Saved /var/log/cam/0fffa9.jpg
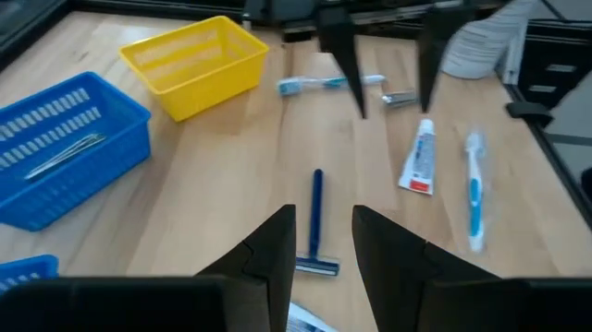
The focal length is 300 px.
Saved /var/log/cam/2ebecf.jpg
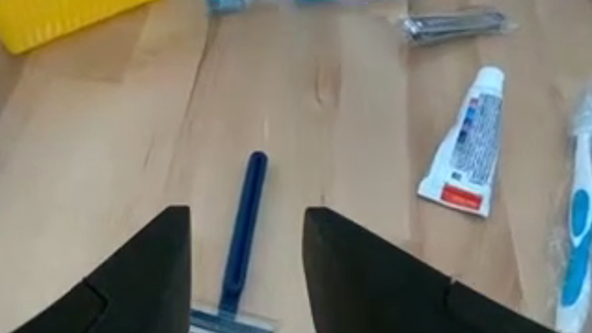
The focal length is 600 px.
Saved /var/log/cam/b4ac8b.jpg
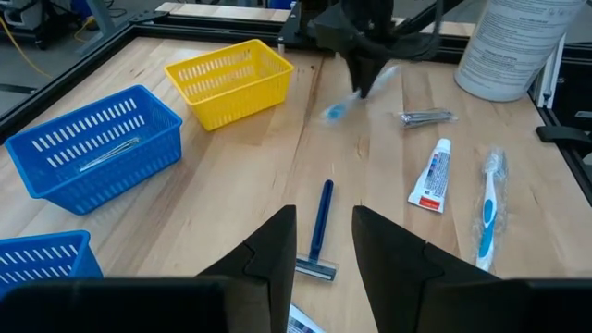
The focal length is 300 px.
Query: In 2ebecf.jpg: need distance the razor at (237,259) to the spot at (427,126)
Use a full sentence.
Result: From the razor at (237,259) to the spot at (427,126) it is 152 millimeters.
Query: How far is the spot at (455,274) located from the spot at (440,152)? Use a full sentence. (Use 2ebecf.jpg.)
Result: The straight-line distance between the spot at (455,274) and the spot at (440,152) is 74 millimeters.
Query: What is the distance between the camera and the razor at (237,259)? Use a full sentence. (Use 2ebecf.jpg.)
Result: The distance between the lens and the razor at (237,259) is 299 millimeters.
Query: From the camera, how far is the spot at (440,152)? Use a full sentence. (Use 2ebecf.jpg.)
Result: The z-distance from the camera to the spot at (440,152) is 358 millimeters.
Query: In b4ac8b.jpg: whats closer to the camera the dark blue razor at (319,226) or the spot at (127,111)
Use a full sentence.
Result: Between the dark blue razor at (319,226) and the spot at (127,111), the one that comes first in depth is the dark blue razor at (319,226).
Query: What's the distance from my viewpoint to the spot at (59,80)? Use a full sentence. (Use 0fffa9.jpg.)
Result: The spot at (59,80) appears at a camera distance of 402 millimeters.
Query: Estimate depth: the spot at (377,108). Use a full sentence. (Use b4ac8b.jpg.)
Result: The spot at (377,108) sits 443 millimeters from the camera.
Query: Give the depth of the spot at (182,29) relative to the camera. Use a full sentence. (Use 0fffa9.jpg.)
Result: The camera sees the spot at (182,29) at a depth of 397 millimeters.
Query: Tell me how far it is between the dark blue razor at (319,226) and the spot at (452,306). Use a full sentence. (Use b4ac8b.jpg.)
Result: The distance separating the dark blue razor at (319,226) and the spot at (452,306) is roughly 255 millimeters.
